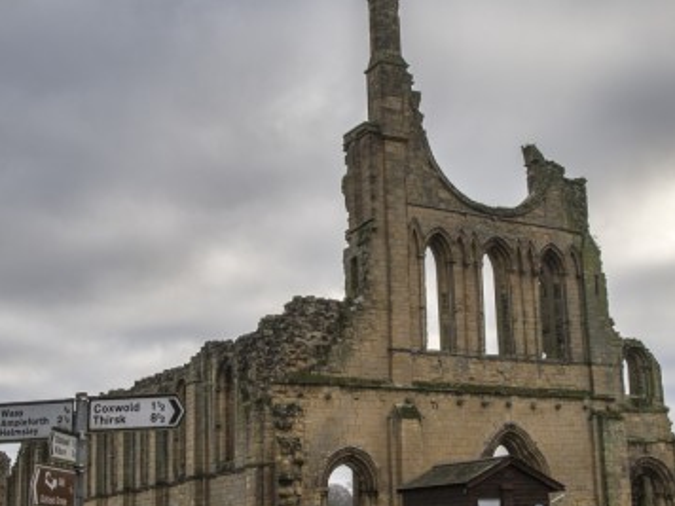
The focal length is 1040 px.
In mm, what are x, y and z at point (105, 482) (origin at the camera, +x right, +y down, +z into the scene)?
(-10670, 10633, 48832)

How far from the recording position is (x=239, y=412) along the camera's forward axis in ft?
118

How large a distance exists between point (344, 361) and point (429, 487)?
7.88 metres

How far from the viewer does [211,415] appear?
1539 inches

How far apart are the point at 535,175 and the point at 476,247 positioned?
16.0ft

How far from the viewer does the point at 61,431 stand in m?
11.1

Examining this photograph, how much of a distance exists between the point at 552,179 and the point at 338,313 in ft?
37.3

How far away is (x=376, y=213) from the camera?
35493 mm

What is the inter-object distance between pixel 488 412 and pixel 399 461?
15.0 ft

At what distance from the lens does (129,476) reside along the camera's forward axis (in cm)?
4556

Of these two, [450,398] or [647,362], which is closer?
[450,398]

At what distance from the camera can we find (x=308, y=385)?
32.6 meters

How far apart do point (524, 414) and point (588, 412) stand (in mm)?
2921

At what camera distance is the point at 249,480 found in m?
32.1

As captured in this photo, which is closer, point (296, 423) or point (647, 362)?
point (296, 423)

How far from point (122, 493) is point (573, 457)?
2014 cm

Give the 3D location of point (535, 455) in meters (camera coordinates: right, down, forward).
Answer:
(6.98, 7.16, 36.13)

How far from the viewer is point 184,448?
40865 millimetres

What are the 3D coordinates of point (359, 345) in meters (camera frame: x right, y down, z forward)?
(0.74, 3.06, 34.08)

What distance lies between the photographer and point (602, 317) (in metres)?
39.6

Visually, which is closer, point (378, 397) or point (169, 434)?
point (378, 397)
